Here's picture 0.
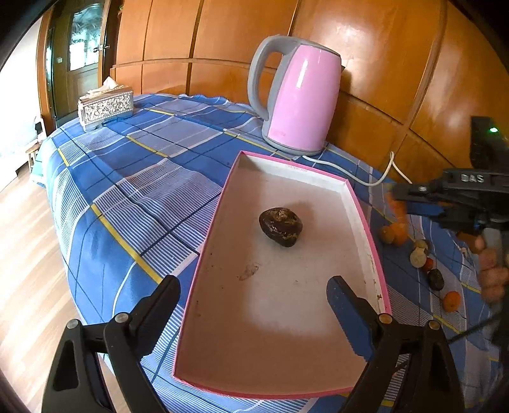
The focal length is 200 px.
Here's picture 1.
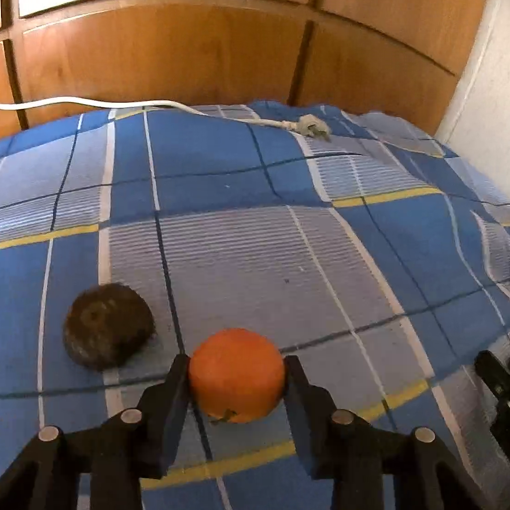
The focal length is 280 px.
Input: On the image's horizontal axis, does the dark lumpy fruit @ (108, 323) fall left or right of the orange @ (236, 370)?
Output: Left
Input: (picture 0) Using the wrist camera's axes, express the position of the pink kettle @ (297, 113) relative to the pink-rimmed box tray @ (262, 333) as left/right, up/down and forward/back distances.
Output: 3.1 inches right; 11.9 inches up; 7.1 inches forward
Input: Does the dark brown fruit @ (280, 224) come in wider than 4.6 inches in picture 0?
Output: No
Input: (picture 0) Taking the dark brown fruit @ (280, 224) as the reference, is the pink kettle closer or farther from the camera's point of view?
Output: Farther
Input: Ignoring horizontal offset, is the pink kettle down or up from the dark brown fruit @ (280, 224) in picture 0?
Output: Up
